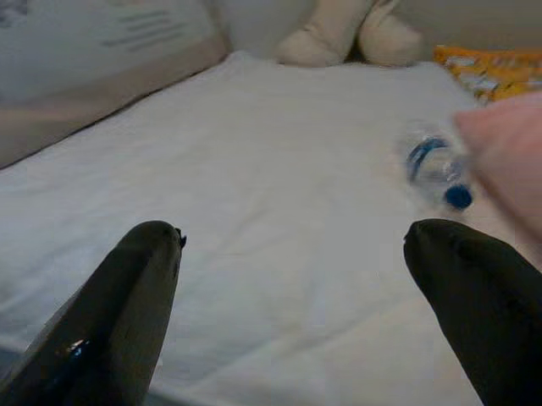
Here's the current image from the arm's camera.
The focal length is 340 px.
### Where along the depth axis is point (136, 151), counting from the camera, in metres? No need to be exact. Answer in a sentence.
From the viewpoint of this photo, point (136, 151) is 0.57 m away.

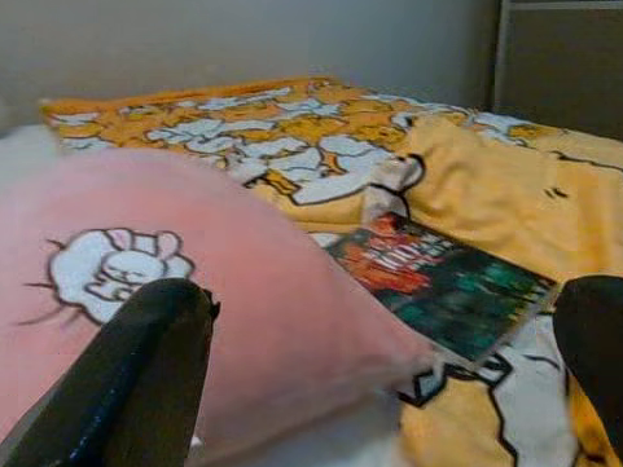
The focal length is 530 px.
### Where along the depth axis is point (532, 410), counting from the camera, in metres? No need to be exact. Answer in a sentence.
From the viewpoint of this photo, point (532, 410) is 0.38 m away.

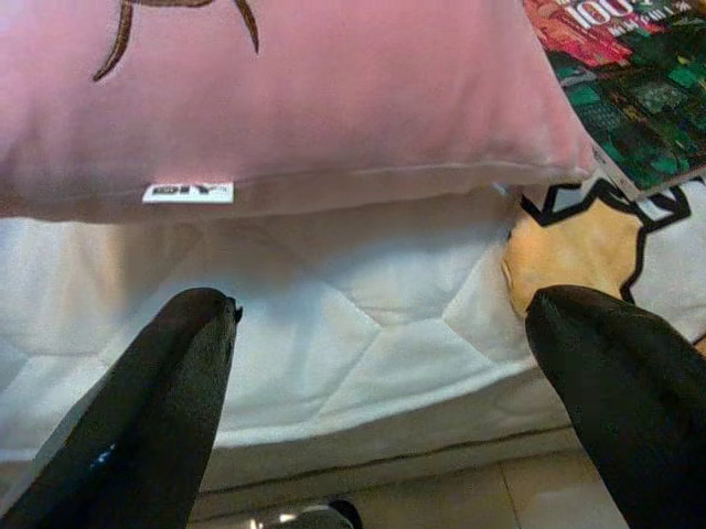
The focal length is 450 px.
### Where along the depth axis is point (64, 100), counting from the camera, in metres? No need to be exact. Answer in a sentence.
From the viewpoint of this photo, point (64, 100) is 0.14 m away.

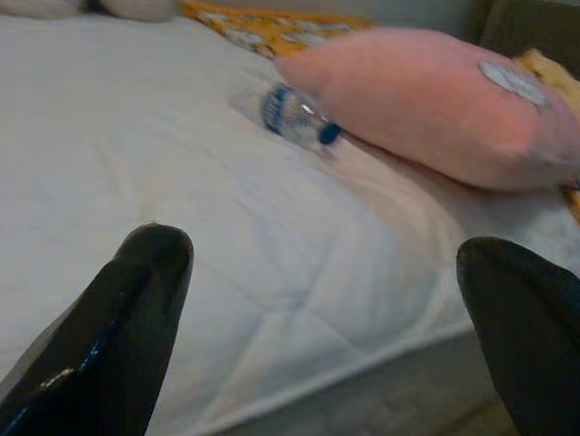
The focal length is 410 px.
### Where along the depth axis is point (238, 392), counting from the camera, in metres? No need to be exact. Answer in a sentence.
From the viewpoint of this photo, point (238, 392) is 0.27 m away.

